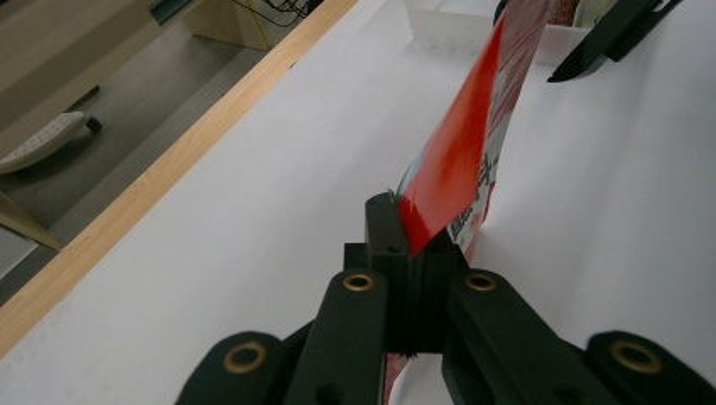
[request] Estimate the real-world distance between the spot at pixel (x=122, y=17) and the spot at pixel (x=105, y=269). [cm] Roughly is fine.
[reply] 120
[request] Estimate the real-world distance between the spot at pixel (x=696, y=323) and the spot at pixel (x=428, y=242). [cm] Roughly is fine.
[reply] 25
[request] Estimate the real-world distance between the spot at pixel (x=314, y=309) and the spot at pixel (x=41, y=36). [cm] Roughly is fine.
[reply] 130
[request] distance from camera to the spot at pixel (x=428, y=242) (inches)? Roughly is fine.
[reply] 3
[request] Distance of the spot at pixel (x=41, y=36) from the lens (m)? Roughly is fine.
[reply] 1.05
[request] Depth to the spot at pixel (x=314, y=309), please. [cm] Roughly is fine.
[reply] 29
